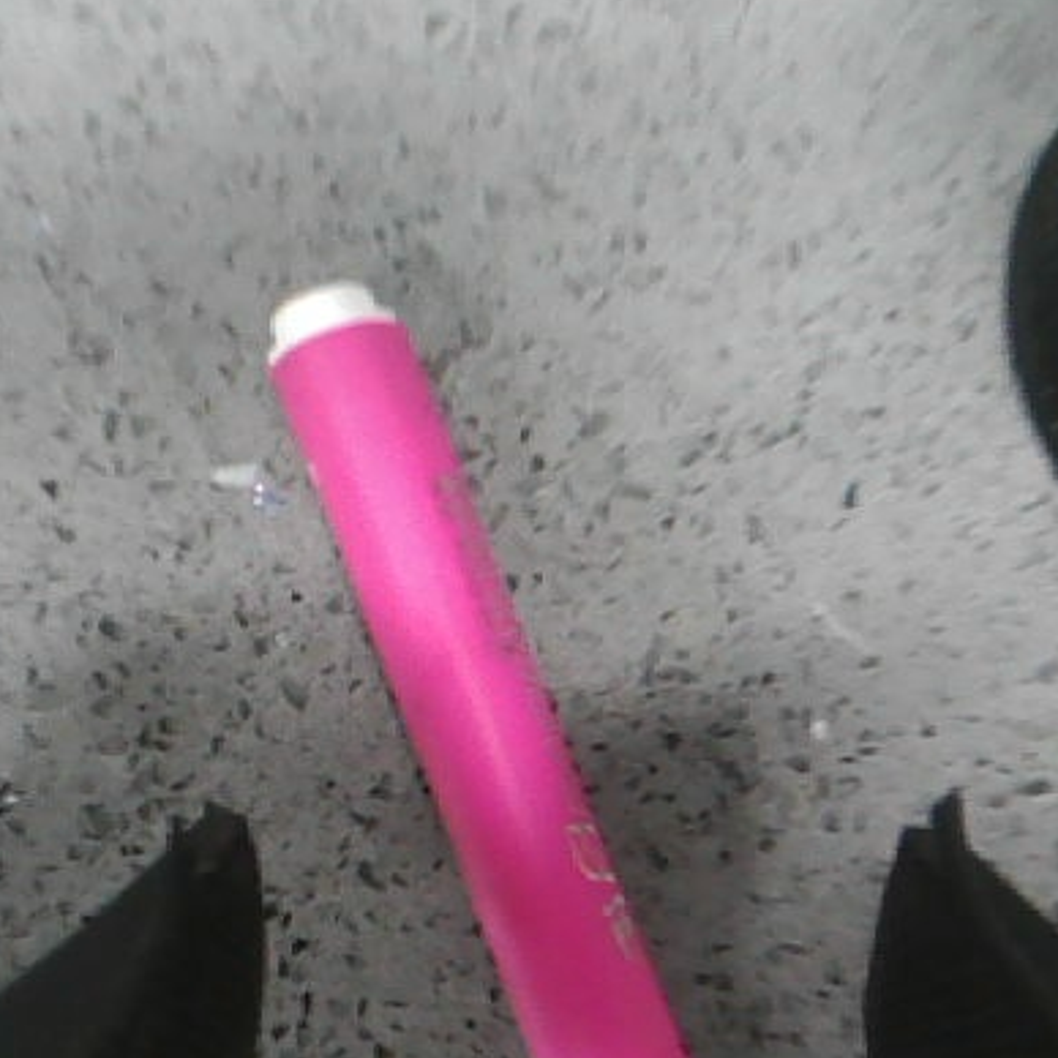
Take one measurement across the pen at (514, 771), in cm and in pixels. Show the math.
Real size ≈ 1.5 cm
Edges: (437, 801), (567, 752)
Size in pixels = √((567 - 437)² + (801 - 752)²) = 139 px
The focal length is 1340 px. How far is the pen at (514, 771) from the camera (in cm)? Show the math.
Depth = focal length × real size / size in pixels = 1340 × 1.5 / 139 = 14.5 cm
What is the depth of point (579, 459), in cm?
15.9
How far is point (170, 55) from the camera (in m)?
0.16
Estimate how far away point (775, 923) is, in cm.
15.5
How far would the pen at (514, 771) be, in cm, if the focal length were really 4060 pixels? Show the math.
Depth = focal length × real size / size in pixels = 4060 × 1.5 / 139 = 43.8 cm
